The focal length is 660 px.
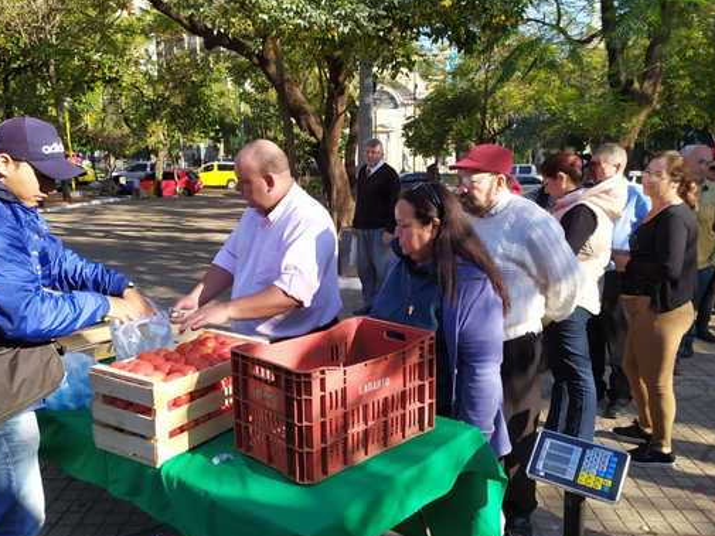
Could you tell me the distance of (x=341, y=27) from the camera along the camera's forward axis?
7.28m

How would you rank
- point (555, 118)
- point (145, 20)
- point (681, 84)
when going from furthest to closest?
1. point (145, 20)
2. point (681, 84)
3. point (555, 118)

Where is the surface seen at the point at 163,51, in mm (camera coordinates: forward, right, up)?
(32243, -9527, 10639)

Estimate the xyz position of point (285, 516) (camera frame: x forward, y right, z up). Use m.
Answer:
(1.81, -0.20, -0.68)

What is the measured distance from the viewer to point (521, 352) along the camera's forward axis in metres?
3.12

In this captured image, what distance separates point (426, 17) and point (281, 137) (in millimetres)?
32549

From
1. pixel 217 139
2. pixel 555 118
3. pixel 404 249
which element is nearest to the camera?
pixel 404 249

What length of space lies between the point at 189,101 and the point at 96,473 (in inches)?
1185

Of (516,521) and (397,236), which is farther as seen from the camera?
(516,521)

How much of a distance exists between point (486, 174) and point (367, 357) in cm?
109

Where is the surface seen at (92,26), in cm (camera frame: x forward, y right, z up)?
(1921, -777, 711)

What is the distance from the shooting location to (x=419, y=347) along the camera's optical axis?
2192 mm

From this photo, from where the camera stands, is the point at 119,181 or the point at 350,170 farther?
the point at 119,181

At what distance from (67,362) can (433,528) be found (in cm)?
169

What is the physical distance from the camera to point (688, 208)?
3.97 metres

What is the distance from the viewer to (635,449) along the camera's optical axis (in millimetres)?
4369

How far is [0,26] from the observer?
20.9 metres

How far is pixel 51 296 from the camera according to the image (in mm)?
2291

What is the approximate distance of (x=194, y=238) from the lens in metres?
15.3

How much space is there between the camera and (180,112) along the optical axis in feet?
99.8

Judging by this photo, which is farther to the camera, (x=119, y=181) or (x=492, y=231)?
(x=119, y=181)

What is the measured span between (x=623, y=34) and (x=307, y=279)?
4332mm

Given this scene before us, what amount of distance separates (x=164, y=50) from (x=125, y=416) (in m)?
33.6
